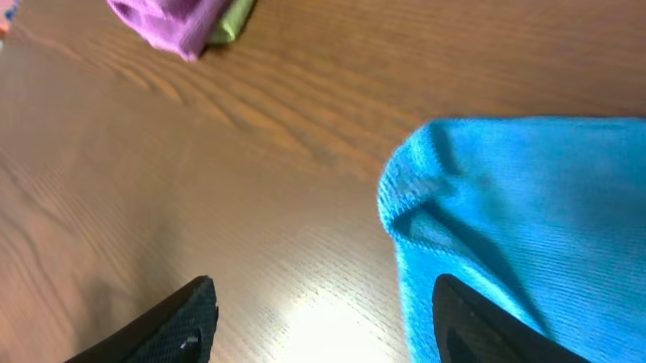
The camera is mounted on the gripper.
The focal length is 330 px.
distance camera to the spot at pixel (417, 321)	189 mm
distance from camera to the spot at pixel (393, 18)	231 mm
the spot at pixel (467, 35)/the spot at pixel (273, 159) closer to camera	the spot at pixel (467, 35)
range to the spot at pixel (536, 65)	185 mm
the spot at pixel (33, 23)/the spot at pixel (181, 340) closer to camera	the spot at pixel (181, 340)
